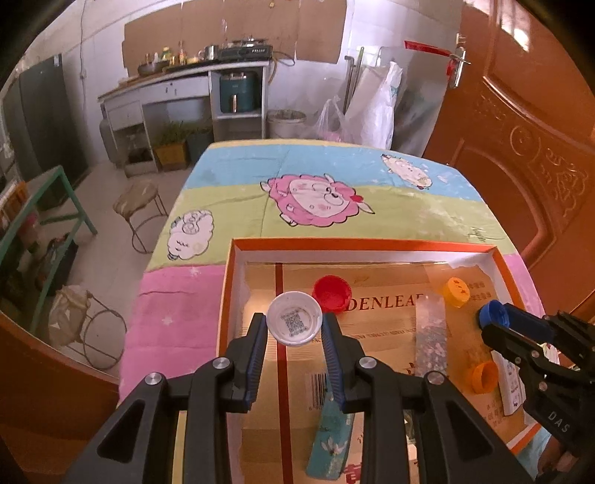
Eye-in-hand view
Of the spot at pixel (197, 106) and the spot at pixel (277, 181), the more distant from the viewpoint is the spot at pixel (197, 106).
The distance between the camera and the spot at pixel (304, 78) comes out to 133 centimeters.
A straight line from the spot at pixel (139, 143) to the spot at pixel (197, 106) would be 52 centimeters long.
